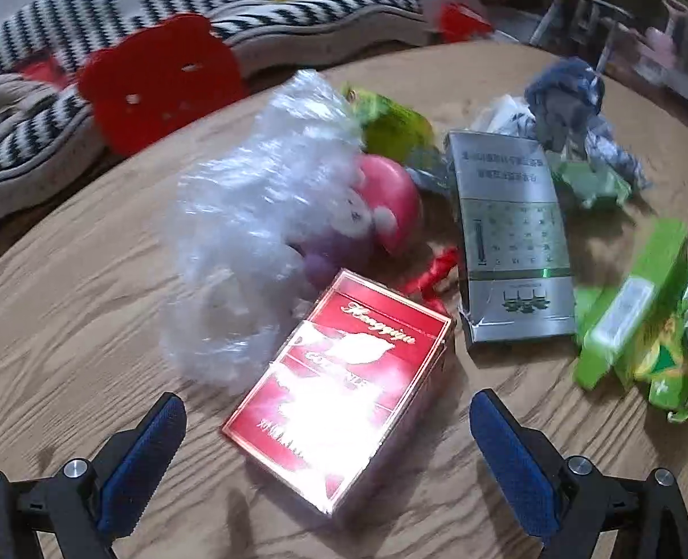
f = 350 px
Q: Tell me if pixel (283, 493) is farther away than the table at (38, 325). Write 1 for yes and 0 for no.
A: 0
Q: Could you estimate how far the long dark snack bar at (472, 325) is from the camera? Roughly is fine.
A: No long dark snack bar visible
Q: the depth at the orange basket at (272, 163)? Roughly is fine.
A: Not in this picture
